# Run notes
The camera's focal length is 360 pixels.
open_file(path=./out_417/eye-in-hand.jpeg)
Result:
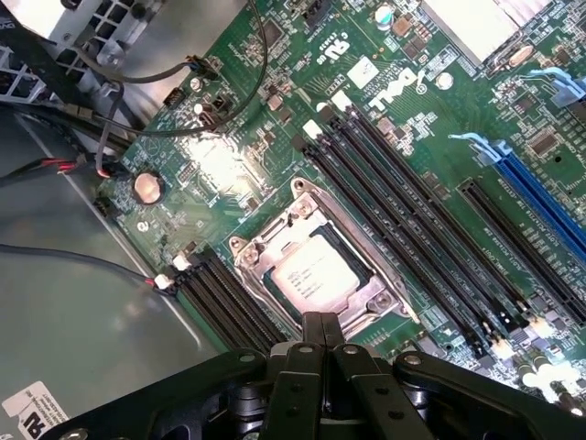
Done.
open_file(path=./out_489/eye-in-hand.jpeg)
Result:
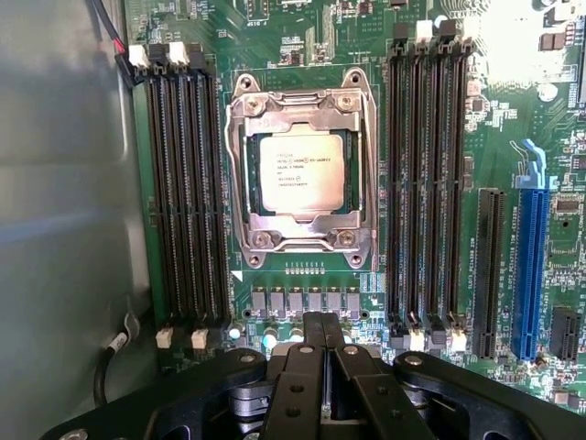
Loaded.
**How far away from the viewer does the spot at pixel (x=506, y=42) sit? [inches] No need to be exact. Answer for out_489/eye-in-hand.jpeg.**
7

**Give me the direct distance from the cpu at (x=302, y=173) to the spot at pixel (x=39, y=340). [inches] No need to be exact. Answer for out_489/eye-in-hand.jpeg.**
5

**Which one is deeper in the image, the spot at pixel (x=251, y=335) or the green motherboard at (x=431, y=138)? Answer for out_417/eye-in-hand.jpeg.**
spot at pixel (x=251, y=335)

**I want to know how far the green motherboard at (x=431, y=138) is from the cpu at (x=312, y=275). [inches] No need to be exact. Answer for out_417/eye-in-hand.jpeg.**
4

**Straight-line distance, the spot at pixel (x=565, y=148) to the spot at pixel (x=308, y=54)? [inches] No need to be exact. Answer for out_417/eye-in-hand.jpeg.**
5

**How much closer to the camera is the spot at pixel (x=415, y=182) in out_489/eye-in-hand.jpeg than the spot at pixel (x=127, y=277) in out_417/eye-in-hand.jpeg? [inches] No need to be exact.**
2

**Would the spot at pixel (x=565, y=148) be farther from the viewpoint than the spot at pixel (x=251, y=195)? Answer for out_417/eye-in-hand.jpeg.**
no

